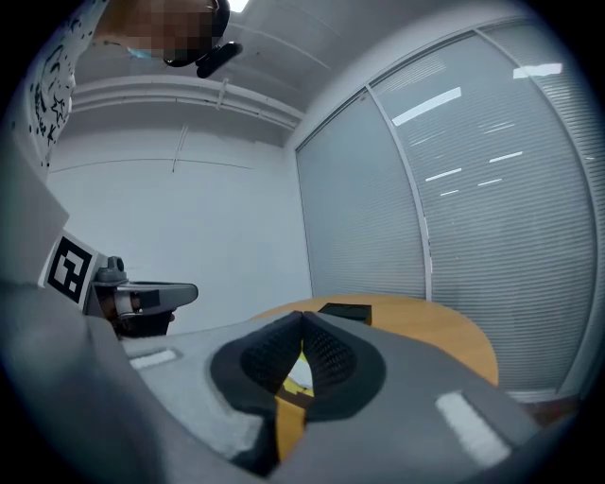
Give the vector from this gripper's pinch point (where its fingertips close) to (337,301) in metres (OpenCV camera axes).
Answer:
(0.223, 0.333, 0.761)

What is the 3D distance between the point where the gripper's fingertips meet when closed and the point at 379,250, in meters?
0.977

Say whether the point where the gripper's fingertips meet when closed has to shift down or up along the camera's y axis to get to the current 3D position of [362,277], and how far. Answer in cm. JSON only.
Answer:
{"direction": "down", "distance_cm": 22.6}

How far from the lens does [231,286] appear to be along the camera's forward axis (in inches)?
49.21

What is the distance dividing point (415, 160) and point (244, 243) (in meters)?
1.572

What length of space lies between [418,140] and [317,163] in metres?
0.966

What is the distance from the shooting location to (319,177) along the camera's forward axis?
1367mm

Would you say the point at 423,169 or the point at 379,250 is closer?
the point at 423,169

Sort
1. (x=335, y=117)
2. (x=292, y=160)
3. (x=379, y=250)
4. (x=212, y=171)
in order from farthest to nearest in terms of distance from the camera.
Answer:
(x=292, y=160), (x=212, y=171), (x=335, y=117), (x=379, y=250)

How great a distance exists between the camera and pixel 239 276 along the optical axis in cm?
131.3

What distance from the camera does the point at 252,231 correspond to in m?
1.471

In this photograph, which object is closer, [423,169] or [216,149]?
[423,169]

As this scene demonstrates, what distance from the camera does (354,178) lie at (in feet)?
3.459

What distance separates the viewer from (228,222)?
1341 millimetres

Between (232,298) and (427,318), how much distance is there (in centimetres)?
145.5

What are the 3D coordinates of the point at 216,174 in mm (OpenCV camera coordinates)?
(-954, -730, 1330)

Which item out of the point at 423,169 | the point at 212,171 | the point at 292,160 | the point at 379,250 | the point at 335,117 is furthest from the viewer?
the point at 292,160

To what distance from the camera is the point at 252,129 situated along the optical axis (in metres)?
1.672

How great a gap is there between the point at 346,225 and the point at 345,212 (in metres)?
0.111

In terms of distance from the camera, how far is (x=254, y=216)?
59.40 inches

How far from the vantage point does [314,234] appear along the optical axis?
1.477m

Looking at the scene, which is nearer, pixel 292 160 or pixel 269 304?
pixel 269 304

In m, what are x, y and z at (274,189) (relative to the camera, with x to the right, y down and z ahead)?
(-0.363, -0.649, 1.710)

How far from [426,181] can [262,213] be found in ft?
4.929

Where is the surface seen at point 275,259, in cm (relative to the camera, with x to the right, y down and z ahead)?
(-31.1, 20.3, 155.9)

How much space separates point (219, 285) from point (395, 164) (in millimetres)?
1727

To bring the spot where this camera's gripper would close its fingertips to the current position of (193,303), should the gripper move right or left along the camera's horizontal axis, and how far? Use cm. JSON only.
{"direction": "left", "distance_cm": 98.2}
